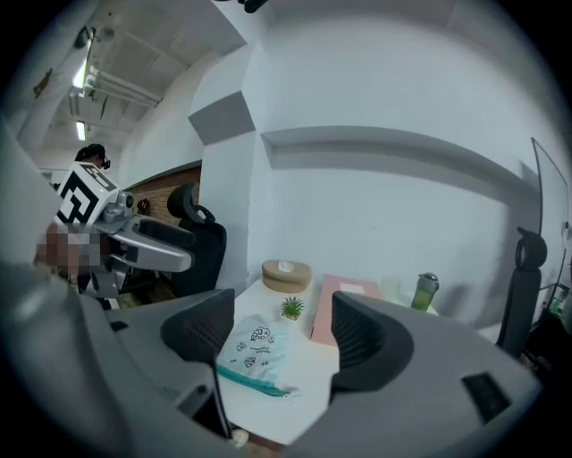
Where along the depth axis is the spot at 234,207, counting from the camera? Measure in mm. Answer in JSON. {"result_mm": 646}
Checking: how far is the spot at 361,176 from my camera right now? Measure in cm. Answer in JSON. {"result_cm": 59.7}
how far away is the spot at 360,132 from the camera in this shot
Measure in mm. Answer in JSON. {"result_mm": 486}
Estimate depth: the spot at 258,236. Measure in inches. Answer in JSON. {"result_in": 28.4}
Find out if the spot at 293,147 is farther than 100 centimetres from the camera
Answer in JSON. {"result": false}
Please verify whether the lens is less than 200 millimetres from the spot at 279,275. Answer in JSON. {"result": false}
